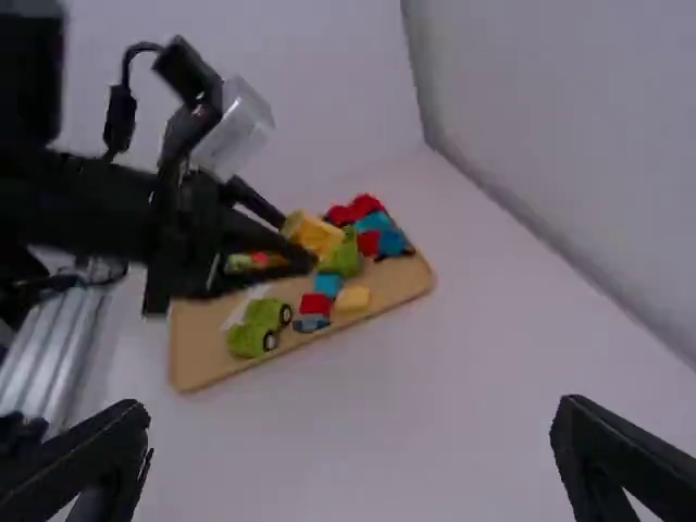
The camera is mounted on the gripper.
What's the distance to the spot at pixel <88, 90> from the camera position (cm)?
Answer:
~66.3cm.
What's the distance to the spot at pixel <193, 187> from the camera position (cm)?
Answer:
~24.5cm.
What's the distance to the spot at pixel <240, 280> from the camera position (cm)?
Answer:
~28.3cm.
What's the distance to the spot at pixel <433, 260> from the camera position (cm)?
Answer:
~60.6cm.
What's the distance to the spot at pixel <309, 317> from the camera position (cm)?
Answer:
~55.3cm.
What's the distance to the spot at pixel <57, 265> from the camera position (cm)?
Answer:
~80.9cm.
